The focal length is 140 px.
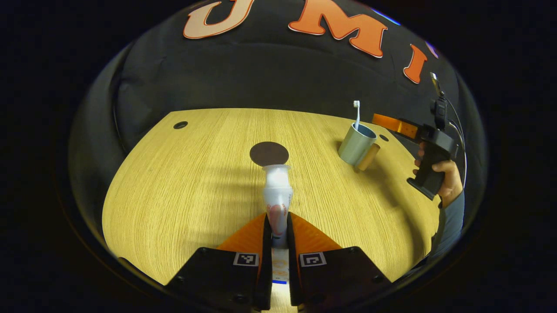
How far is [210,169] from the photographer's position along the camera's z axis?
295mm

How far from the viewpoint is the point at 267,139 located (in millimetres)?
402

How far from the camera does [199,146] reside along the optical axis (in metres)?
0.350

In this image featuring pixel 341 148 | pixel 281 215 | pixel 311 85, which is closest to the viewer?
pixel 281 215

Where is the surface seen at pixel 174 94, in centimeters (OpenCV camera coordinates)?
(-46.1, -32.9, 42.0)

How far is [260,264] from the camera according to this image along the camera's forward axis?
60 millimetres

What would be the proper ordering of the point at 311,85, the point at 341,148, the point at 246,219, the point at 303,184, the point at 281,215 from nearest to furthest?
the point at 281,215, the point at 246,219, the point at 303,184, the point at 341,148, the point at 311,85

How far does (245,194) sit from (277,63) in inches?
19.42

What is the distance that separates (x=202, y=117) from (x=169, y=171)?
31.0 centimetres

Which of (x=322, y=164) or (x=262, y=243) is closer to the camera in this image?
(x=262, y=243)

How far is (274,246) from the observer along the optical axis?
4.13 inches

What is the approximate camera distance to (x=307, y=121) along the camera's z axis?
1.721 ft

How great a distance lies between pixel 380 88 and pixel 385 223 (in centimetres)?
62.4

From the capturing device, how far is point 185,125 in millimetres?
423

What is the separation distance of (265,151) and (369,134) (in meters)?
0.297

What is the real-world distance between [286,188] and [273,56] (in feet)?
1.652

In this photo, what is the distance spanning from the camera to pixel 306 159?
360 millimetres

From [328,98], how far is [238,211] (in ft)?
1.887

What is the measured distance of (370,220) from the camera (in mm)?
232

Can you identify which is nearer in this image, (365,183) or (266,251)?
(266,251)

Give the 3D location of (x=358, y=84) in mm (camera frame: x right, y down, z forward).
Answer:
(345, -370, 444)

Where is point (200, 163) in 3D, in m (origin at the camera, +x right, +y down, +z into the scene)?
(-0.192, 0.012, 0.303)
